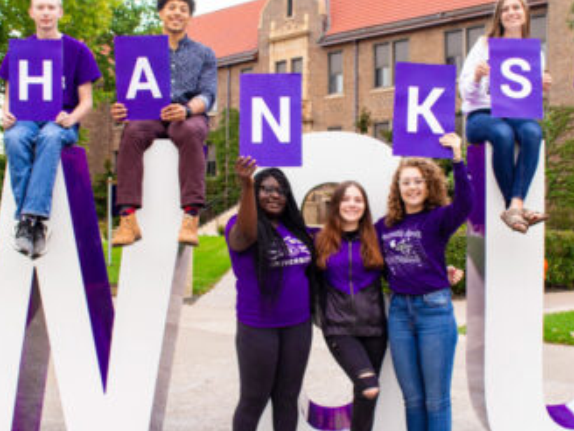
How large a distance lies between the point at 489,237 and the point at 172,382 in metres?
3.85

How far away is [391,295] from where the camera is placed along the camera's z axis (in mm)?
4560

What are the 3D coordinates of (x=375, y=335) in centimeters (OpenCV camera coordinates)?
(50, 67, 442)

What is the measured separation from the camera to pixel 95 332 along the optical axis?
5.03 m

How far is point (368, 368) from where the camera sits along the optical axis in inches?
169

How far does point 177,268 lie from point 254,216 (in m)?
1.06

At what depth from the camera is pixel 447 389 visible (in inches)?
170

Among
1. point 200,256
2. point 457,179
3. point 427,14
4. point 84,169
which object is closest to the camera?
point 457,179

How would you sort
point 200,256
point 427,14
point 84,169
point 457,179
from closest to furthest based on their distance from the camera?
point 457,179 → point 84,169 → point 200,256 → point 427,14

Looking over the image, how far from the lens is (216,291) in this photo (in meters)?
15.5

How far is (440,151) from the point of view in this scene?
4.65 meters

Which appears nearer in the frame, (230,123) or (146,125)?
(146,125)

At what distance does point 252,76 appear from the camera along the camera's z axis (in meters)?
4.58

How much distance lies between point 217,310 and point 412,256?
9.04 m

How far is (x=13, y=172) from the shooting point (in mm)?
4807

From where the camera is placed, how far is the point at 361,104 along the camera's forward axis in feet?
113

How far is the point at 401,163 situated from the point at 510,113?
2.45 feet

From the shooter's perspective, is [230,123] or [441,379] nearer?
[441,379]

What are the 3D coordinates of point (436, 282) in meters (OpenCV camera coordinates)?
(0.82, 0.37, 4.30)

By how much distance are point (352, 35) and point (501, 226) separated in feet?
101

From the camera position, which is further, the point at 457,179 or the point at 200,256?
the point at 200,256

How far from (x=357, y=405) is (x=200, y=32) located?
42356mm

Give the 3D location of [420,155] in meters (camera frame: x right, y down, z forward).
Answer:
(0.79, -0.36, 4.65)
